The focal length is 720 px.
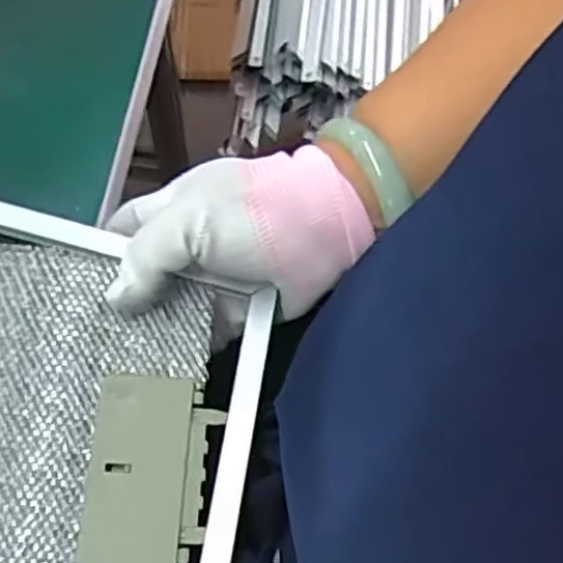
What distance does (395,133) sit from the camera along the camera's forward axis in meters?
0.327

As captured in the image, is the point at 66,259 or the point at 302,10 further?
the point at 302,10

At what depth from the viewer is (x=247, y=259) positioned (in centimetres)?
31.5

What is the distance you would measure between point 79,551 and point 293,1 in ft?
1.502

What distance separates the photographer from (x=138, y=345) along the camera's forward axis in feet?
1.079

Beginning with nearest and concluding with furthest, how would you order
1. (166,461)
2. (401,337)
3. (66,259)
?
(401,337), (166,461), (66,259)

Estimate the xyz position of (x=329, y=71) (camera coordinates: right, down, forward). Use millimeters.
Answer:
(37, -159, 586)

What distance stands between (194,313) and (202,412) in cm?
4.8

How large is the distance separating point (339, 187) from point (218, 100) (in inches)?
41.43

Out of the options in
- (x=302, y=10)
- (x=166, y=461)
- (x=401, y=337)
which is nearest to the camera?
(x=401, y=337)

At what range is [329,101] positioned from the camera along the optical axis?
2.042 ft

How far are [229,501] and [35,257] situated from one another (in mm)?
146

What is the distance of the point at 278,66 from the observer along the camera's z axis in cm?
58.8

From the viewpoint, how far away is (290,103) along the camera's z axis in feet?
2.021

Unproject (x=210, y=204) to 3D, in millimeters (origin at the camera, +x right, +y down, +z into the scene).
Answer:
(-30, -31, 309)

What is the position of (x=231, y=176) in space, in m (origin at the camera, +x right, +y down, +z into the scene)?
(-0.022, -0.044, 0.325)

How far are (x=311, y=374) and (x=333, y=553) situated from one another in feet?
0.231

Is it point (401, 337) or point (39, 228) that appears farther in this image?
point (39, 228)

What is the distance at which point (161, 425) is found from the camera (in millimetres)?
309

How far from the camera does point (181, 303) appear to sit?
336 mm

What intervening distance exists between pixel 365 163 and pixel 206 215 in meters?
0.076

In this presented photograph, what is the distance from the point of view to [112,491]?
0.293 metres
